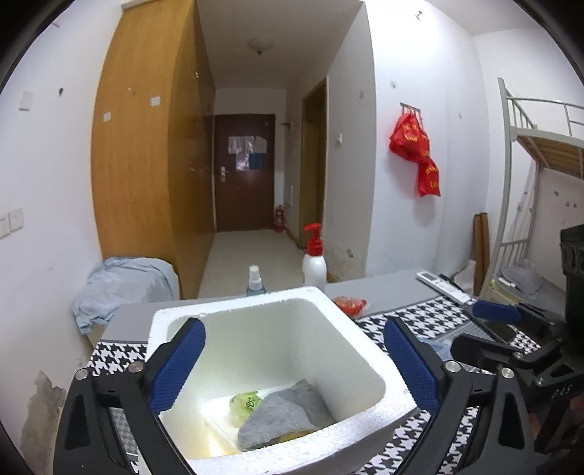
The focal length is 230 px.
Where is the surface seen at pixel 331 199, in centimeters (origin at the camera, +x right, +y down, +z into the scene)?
(34.7, -50.2, 199.3)

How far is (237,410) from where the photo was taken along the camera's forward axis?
18.9 cm

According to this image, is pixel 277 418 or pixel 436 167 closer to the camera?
pixel 277 418

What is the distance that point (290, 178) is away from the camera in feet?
10.780

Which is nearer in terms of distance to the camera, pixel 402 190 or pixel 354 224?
pixel 402 190

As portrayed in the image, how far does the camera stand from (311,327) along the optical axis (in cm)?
22.2

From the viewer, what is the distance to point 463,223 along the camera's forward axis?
5.490ft

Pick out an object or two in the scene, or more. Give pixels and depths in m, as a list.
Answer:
- green-yellow packet (246, 402): 0.199 m
- grey cloth (288, 413): 0.179 m
- white foam box (256, 303): 0.220 m

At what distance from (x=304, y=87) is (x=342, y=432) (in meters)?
3.171

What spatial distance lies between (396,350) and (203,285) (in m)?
2.173

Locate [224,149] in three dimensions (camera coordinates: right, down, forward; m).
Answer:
(-1.156, -1.743, 3.316)

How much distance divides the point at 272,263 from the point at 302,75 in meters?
2.556

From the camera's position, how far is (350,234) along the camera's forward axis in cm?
171.4

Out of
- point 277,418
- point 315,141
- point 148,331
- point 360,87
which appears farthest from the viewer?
point 315,141

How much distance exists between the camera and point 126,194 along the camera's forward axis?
1.058m

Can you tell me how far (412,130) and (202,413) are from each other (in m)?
1.627

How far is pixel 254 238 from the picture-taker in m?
3.506

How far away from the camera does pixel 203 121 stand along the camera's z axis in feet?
7.164
